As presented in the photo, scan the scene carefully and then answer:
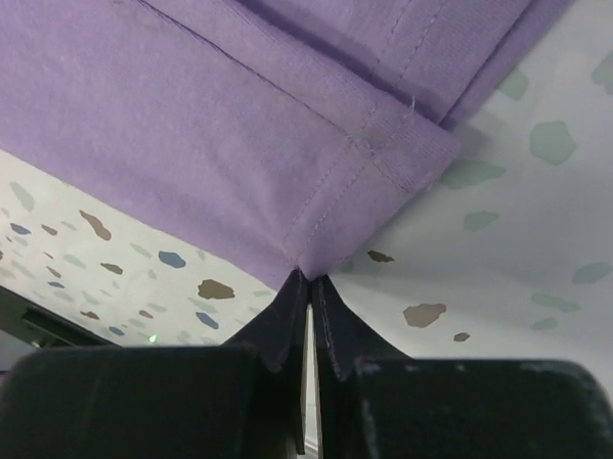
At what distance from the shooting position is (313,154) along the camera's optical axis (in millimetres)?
116

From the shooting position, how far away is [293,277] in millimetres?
135

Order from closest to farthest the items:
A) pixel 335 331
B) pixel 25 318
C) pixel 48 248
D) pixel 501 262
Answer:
1. pixel 335 331
2. pixel 501 262
3. pixel 48 248
4. pixel 25 318

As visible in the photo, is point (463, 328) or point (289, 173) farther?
point (463, 328)

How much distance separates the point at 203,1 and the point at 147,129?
0.051m

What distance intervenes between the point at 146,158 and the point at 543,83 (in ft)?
0.402

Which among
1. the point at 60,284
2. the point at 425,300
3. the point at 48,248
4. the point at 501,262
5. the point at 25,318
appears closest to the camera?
the point at 501,262

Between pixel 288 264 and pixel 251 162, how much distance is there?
4.6 cm

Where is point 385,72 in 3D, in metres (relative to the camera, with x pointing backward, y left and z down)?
(-0.092, -0.018, -0.036)

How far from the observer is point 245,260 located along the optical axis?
16.4 centimetres

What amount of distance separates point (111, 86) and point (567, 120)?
127 mm

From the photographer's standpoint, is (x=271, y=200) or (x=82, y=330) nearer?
(x=271, y=200)

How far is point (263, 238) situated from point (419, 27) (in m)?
0.090

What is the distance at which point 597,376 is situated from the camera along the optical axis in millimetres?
141

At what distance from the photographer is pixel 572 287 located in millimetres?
117

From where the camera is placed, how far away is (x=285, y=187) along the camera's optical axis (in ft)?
0.419

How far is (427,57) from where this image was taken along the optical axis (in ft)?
0.284

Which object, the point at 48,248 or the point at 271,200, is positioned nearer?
the point at 271,200

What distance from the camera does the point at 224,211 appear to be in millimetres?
148

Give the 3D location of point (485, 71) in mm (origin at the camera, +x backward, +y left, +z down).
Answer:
(-84, -38, -34)

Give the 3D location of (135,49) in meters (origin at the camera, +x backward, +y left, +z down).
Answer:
(-0.113, 0.048, -0.051)

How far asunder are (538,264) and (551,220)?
18 mm

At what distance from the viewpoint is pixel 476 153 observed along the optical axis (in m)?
0.099
